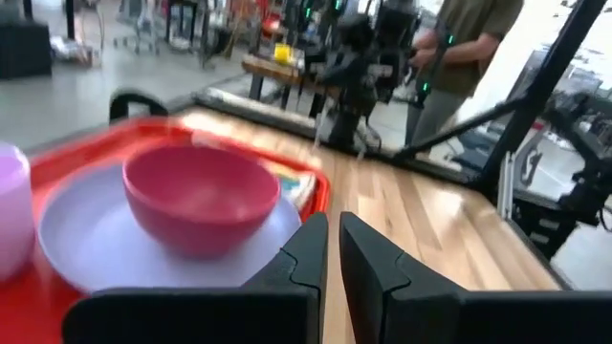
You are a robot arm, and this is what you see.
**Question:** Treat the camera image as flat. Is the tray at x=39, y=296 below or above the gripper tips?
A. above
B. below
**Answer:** B

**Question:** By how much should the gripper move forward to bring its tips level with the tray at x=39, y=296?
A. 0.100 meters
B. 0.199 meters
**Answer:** A

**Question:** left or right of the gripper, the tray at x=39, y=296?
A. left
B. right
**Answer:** A

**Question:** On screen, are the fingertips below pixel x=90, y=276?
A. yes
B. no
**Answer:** B

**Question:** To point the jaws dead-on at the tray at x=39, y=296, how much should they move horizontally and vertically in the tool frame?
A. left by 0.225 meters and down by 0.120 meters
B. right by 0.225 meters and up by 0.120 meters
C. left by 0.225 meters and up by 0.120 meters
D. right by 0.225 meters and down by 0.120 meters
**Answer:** A

